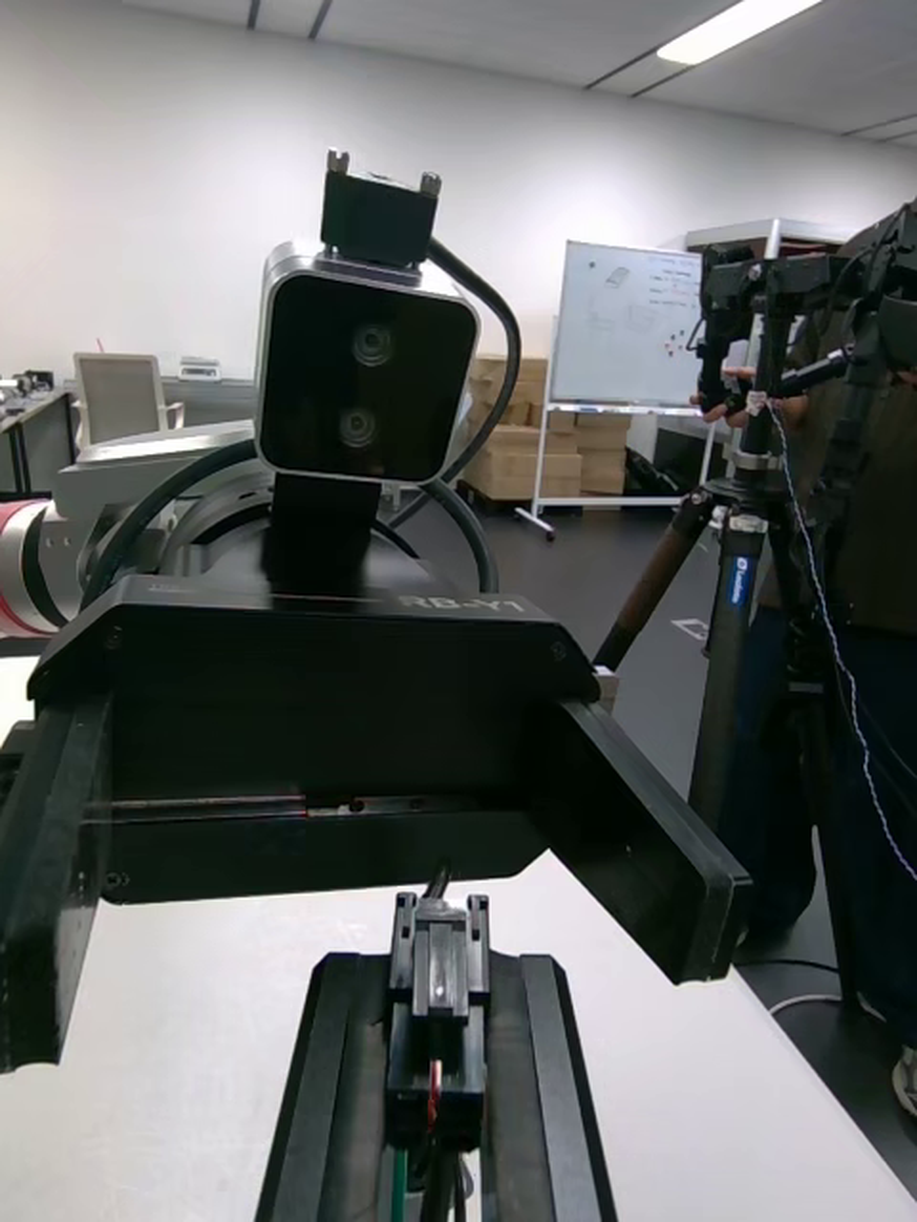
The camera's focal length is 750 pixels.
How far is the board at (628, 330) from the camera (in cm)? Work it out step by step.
Real size ≈ 82.7 cm
Edge pixels: (622, 401), (635, 249)
Size in pixels = √((635 − 622)² + (401 − 249)²) = 153 px
Depth = focal length × real size ÷ size in pixels = 750 × 82.7 ÷ 153 = 405.4 cm
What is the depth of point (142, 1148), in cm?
43.0
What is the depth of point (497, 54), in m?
4.096
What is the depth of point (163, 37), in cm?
379.0
